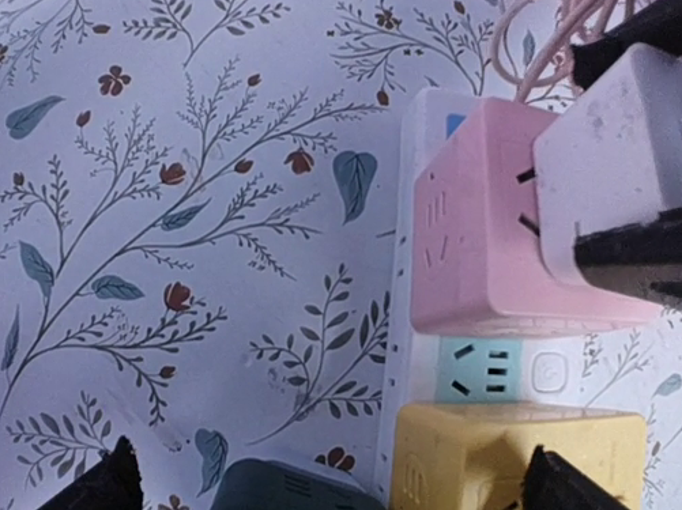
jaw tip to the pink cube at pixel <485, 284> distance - 5.7 centimeters.
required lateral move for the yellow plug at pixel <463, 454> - Right.
